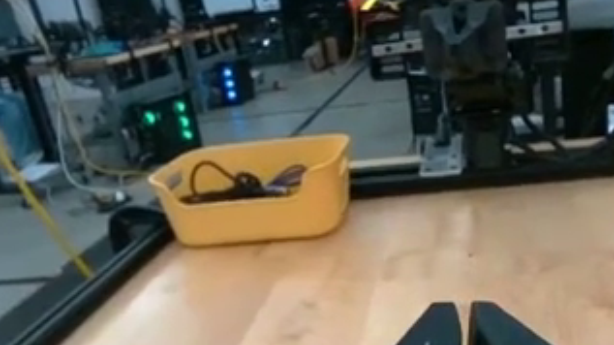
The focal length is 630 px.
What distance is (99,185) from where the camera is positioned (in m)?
4.501

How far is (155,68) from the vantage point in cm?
564.1

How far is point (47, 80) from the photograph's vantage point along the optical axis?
16.183 feet

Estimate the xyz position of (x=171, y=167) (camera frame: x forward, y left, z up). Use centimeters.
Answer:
(75.3, 15.1, 0.3)

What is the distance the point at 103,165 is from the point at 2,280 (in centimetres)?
185.1

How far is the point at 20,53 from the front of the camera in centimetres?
430.3

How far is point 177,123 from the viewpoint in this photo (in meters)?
5.173

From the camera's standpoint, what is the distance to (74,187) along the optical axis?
4.472 m

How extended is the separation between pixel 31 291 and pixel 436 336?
10.428 feet

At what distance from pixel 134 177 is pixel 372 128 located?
1.731 metres

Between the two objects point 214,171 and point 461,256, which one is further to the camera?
point 214,171

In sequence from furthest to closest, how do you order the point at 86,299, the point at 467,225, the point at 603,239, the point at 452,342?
the point at 467,225 → the point at 86,299 → the point at 603,239 → the point at 452,342

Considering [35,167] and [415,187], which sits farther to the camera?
[35,167]

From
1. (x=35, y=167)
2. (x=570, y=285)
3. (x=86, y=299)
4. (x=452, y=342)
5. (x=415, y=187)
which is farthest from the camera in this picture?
(x=35, y=167)

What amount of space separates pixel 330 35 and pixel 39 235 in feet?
10.805

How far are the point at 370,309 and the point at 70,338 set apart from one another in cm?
25.3

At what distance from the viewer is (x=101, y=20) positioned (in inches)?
211.38

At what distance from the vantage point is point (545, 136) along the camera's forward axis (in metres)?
0.723

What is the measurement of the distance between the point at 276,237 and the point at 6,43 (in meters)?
4.444

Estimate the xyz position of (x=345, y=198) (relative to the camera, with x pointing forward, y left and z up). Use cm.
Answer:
(70.2, -4.5, -3.0)

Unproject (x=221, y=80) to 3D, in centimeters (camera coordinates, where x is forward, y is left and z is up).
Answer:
(597.3, 73.9, 81.8)

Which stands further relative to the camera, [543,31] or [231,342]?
[543,31]

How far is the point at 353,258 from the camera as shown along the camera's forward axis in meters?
0.595
